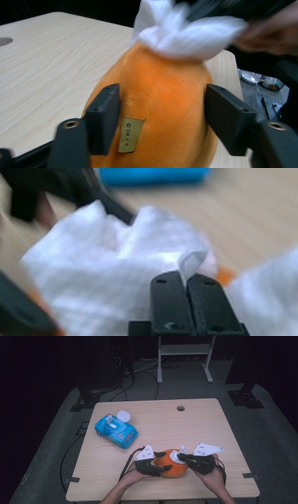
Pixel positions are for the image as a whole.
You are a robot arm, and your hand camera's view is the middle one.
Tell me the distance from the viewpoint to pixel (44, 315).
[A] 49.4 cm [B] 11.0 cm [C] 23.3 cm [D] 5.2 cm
[B] 11.0 cm
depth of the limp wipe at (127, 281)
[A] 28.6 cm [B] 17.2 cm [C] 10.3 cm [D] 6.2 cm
[C] 10.3 cm
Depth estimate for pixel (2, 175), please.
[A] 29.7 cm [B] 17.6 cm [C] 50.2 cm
[B] 17.6 cm
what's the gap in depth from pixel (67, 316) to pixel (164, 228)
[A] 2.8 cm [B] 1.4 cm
[A] 2.8 cm
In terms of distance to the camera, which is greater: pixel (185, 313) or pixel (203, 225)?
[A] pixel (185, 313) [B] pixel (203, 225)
[B] pixel (203, 225)
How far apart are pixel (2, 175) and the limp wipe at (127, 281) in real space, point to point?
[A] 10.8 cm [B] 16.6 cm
[A] 10.8 cm
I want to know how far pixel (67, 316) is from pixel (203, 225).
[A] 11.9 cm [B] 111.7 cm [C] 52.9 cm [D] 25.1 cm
[D] 25.1 cm
